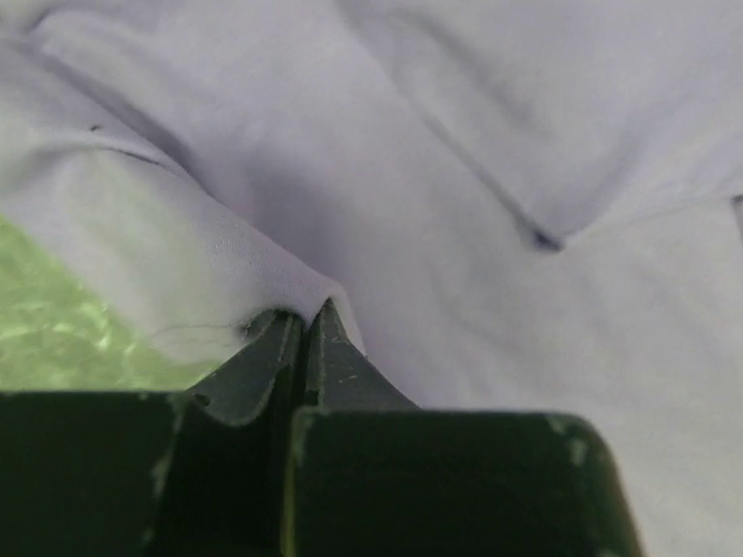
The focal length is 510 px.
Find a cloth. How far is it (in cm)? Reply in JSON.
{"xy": [237, 126], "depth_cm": 20.6}
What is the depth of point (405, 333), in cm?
24.3
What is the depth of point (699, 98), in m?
0.219
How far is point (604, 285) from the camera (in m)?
0.243
